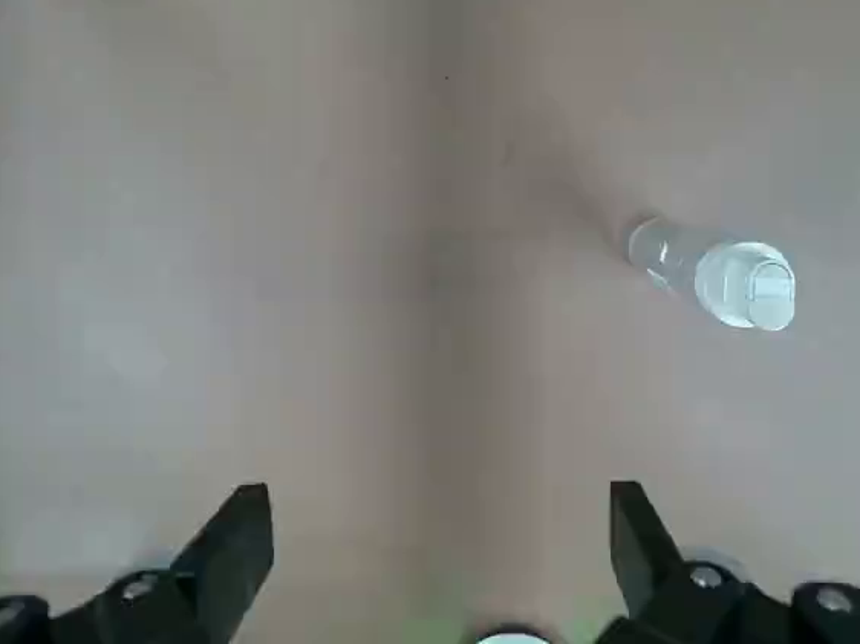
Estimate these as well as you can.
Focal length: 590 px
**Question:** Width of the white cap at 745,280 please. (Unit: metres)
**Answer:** 0.069m.

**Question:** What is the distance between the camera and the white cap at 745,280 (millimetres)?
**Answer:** 383mm.

